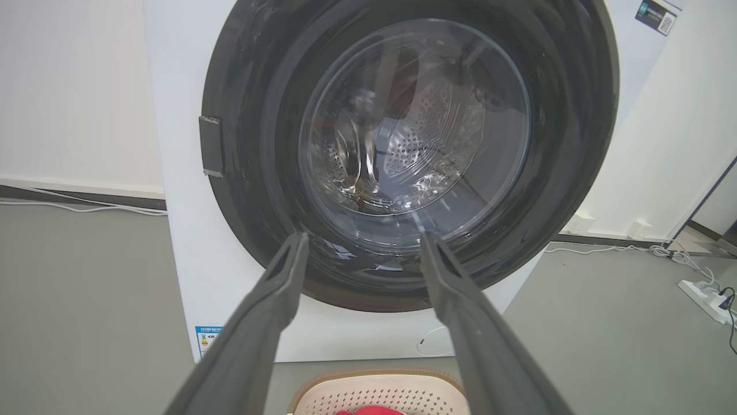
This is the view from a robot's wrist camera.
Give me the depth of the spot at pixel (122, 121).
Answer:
Around 90.0 cm.
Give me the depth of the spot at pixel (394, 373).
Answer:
Around 46.5 cm.
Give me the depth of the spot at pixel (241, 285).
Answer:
Around 43.2 cm.
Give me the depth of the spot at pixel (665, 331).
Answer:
Around 95.5 cm.
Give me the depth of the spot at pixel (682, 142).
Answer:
Around 125.5 cm.
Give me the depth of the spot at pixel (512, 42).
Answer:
Around 30.4 cm.
